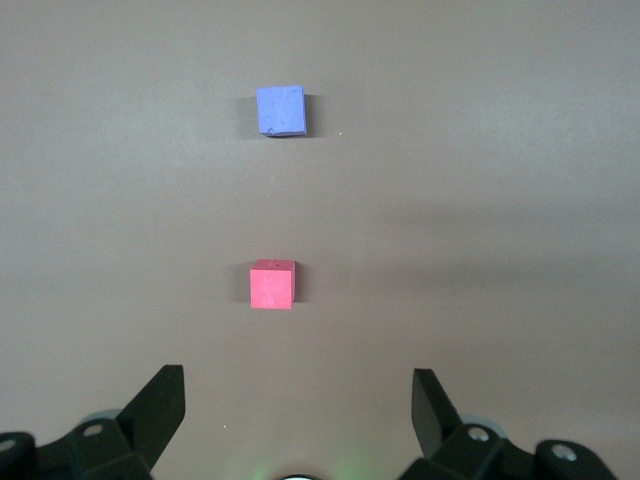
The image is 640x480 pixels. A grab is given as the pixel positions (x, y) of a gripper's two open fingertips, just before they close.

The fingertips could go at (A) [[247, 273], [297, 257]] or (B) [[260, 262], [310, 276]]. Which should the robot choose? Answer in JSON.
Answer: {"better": "A", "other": "finger_hits_object"}

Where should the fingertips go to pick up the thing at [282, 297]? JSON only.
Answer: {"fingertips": [[248, 282], [301, 282]]}

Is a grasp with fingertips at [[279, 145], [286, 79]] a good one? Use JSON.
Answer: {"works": true}

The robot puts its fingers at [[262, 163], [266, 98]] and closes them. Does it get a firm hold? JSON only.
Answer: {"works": false, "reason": "finger_hits_object"}

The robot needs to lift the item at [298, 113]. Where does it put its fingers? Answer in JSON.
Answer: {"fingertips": [[254, 114], [312, 111]]}

